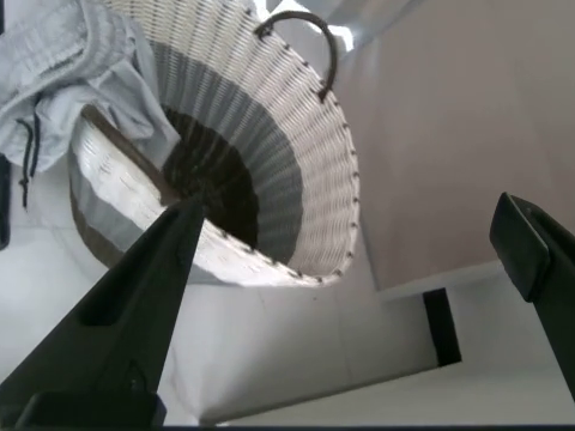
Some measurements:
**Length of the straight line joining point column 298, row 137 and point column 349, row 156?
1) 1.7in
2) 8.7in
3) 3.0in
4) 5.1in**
4)

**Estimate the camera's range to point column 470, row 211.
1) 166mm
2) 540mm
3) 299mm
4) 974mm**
4)

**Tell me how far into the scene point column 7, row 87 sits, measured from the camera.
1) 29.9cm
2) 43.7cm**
2)

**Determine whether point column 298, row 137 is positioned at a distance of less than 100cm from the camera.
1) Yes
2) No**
1)

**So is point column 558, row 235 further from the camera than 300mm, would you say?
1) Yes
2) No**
2)

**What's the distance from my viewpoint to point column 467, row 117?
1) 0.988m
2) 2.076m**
1)

